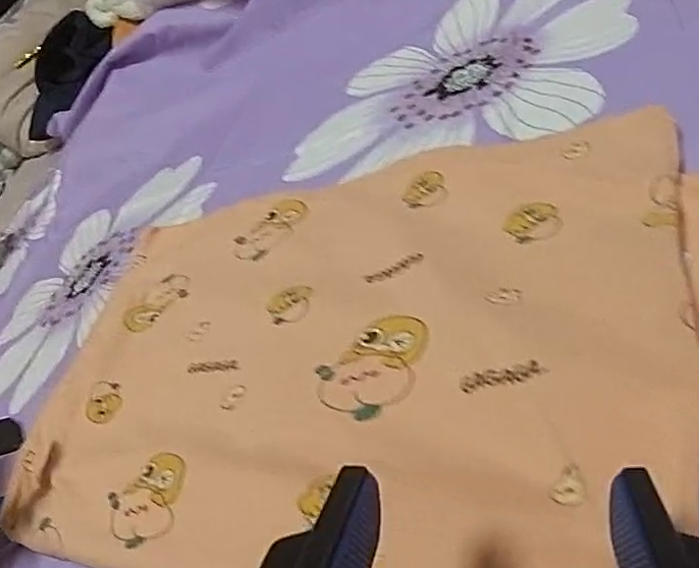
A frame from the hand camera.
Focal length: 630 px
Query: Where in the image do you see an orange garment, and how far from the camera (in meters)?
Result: (398, 364), 0.247 metres
